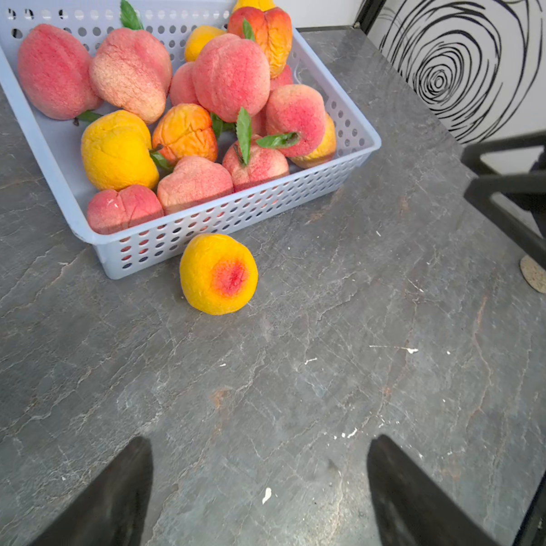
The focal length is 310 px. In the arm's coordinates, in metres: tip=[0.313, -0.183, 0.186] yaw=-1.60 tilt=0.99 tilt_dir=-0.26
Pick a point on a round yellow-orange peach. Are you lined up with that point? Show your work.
Round yellow-orange peach: pixel (218, 275)
Spot straight below the gripper: (186, 447)
Error right in the picture ≈ 0.007 m
Error up in the picture ≈ 0.117 m
Picture right, in the arm's axes = (cos(yaw), sin(yaw)) = (cos(-1.60), sin(-1.60)) = (-0.029, -1.000)
Picture up, in the arm's axes = (-sin(yaw), cos(yaw)) = (1.000, -0.029)
Move = error right × picture right + error up × picture up = 0.007 × (-0.029, -1.000) + 0.117 × (1.000, -0.029) = (0.117, -0.010) m
Target = tip + move = (0.313, -0.183) + (0.117, -0.010) = (0.430, -0.193) m
Distance to move = √(0.117² + (-0.010)²) = 0.117 m
Lined up (within 0.02 m)? 0.117 ≥ 0.02, so no
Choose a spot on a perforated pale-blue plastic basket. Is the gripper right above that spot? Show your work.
Perforated pale-blue plastic basket: pixel (202, 227)
Spot straight below the gripper: (186, 447)
Error right in the picture ≈ -0.008 m, ignoring height (the point only appears right of the landing spot because of the viewpoint)
Error up in the picture ≈ 0.170 m
Picture right, in the arm's axes = (cos(yaw), sin(yaw)) = (cos(-1.60), sin(-1.60)) = (-0.029, -1.000)
Picture up, in the arm's axes = (-sin(yaw), cos(yaw)) = (1.000, -0.029)
Move = error right × picture right + error up × picture up = -0.008 × (-0.029, -1.000) + 0.170 × (1.000, -0.029) = (0.170, 0.003) m
Target = tip + move = (0.313, -0.183) + (0.170, 0.003) = (0.483, -0.180) m
Distance to move = √(0.170² + 0.003²) = 0.170 m
Lined up (within 0.02 m)? 0.170 ≥ 0.02, so no
